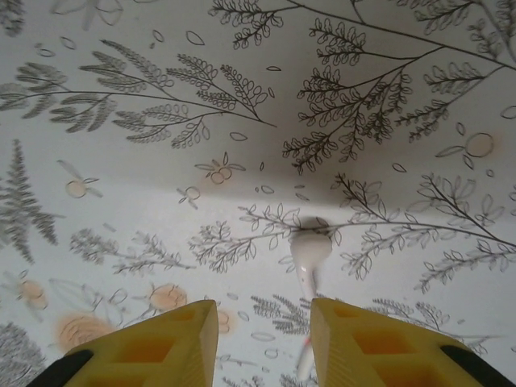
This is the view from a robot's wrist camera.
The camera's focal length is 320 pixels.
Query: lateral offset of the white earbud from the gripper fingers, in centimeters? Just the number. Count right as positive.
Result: 2.0
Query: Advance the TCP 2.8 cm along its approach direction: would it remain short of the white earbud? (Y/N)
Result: Y
